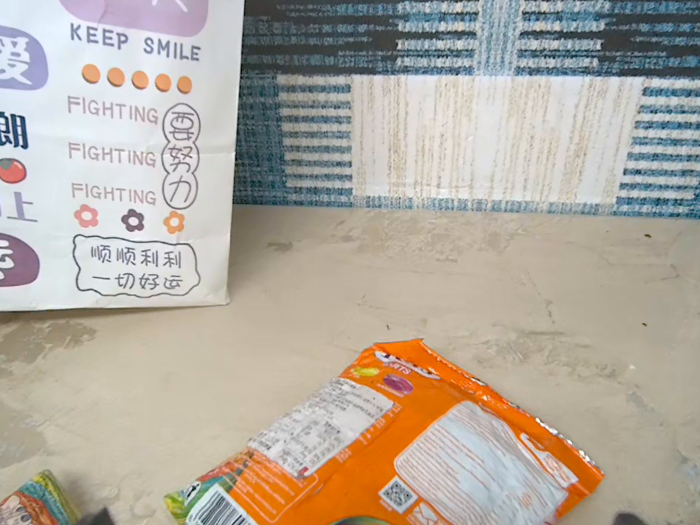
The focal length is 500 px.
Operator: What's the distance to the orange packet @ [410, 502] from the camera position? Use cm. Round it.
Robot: approximately 19 centimeters
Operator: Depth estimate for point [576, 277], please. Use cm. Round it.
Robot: approximately 37 centimeters
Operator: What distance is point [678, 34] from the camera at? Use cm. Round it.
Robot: approximately 41 centimeters
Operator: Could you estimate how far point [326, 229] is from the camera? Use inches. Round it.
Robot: approximately 17 inches
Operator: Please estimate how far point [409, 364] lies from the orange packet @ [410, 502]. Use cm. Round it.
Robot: approximately 9 centimeters
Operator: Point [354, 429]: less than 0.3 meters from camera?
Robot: yes
